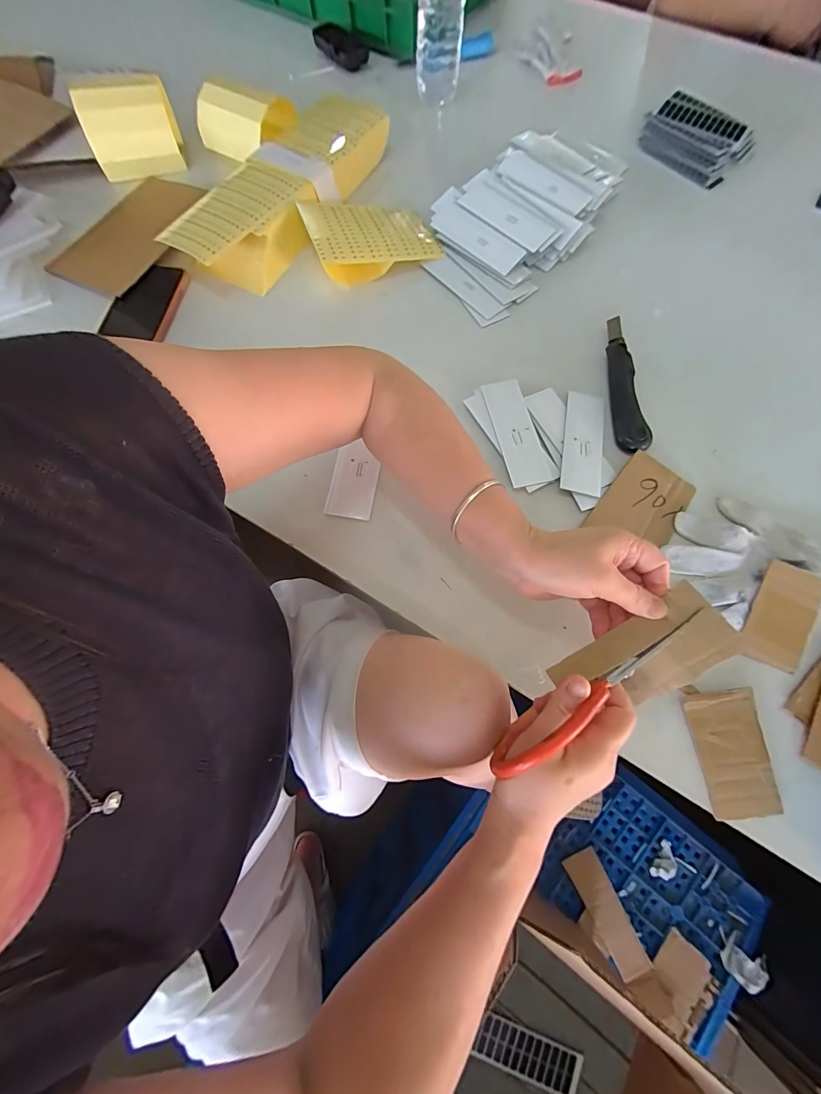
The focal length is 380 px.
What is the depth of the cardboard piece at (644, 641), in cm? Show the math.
Opposite edges: (554, 684), (697, 590)
Actual size ~ 12.5 cm
Size in the image = sqrt((697 - 554)**2 + (684 - 590)**2) = 171 px
Depth = focal length * actual size / size in the image = 380 * 12.5 / 171 = 27.8 cm
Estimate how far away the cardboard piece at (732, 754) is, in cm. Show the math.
Opposite edges: (715, 692), (748, 819)
Actual size ~ 11.4 cm
Size in the image = sqrt((748 - 715)**2 + (819 - 692)**2) = 131 px
Depth = focal length * actual size / size in the image = 380 * 11.4 / 131 = 33.1 cm
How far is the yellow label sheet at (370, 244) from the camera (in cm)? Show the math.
Opposite edges: (313, 246), (441, 246)
Actual size ~ 17.4 cm
Size in the image = 441 - 313 = 128 px
Depth = focal length * actual size / size in the image = 380 * 17.4 / 128 = 51.7 cm
